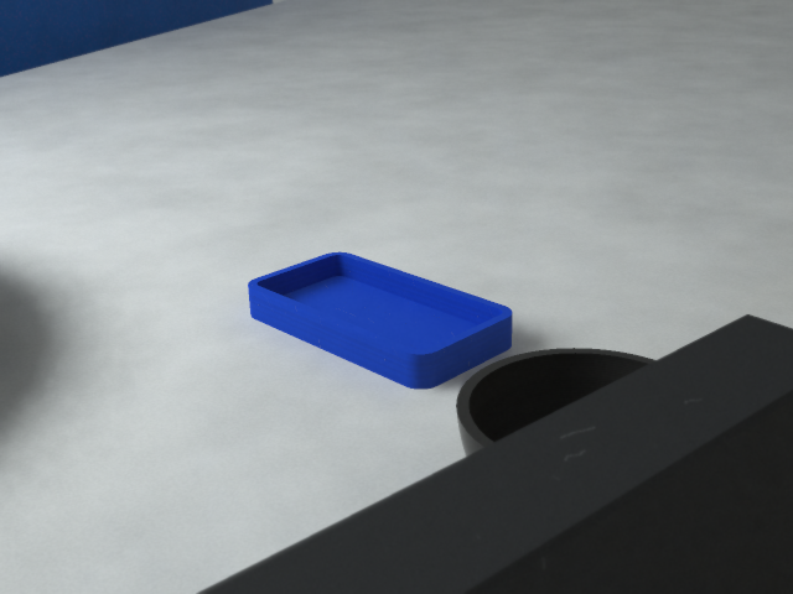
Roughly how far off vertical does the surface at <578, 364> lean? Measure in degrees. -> roughly 7 degrees
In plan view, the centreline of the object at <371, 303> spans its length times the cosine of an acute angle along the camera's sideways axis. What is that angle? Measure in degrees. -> roughly 45 degrees
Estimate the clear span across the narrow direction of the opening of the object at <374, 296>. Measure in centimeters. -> roughly 4 cm
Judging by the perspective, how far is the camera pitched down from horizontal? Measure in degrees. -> roughly 23 degrees
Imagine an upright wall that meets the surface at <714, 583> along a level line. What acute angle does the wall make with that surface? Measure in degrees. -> roughly 0 degrees
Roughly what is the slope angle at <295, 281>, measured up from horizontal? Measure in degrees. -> roughly 90 degrees
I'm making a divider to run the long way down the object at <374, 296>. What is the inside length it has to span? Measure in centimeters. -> roughly 8 cm
